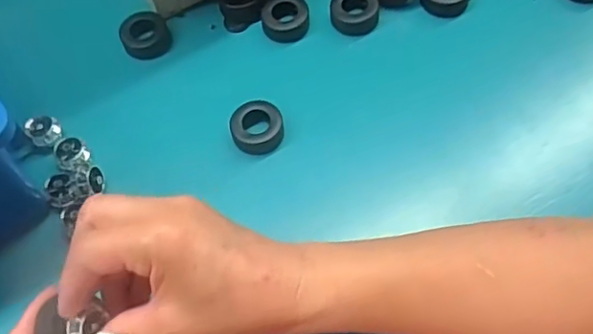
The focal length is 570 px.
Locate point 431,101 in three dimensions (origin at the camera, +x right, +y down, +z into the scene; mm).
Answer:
(104, -49, 445)

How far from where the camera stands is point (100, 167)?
416 millimetres

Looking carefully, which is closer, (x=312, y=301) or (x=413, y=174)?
(x=312, y=301)

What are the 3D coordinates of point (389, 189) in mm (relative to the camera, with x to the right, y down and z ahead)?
(67, 17, 409)

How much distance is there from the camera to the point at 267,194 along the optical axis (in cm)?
40.9

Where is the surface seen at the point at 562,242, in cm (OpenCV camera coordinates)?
(13.9, 4.0, 29.4)

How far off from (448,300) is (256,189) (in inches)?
6.70

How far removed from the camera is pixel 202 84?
0.466 metres

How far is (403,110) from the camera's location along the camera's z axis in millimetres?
441

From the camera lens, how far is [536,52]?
468 millimetres

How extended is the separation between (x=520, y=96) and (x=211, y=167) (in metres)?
0.241

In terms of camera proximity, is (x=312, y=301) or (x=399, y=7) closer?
(x=312, y=301)

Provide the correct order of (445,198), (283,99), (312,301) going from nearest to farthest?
(312,301) → (445,198) → (283,99)

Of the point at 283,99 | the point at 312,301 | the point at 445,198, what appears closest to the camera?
the point at 312,301

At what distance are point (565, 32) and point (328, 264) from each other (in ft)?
1.035

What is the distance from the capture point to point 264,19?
48.1 centimetres

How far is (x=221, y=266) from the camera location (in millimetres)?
276

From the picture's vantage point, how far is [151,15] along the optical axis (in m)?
0.480

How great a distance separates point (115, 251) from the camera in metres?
0.269

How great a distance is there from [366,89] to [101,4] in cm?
25.0

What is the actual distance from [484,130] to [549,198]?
6.8 centimetres

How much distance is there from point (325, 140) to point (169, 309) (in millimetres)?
195

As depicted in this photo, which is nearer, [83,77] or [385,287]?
[385,287]
